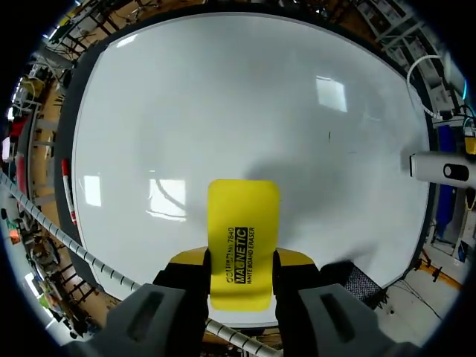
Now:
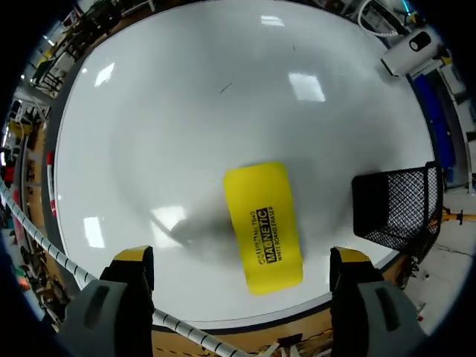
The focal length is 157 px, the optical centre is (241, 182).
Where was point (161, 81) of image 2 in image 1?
[187, 154]
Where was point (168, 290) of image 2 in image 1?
hidden
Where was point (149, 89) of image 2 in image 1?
[174, 160]
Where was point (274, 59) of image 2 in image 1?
[305, 155]
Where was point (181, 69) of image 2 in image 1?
[208, 145]
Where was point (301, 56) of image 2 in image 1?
[333, 151]
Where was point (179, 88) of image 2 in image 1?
[205, 173]
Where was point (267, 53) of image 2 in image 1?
[301, 143]
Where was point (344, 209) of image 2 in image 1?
hidden
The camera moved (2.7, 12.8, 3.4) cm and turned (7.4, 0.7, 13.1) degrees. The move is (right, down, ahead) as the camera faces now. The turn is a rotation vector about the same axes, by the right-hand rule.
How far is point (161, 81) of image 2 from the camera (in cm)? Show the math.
Match in image 1: (187, 154)
Lens distortion: too large to triangulate
Depth ≈ 14.3 cm
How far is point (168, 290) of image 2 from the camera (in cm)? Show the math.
Match in image 1: hidden, so can't triangulate
Depth ≈ 13.1 cm
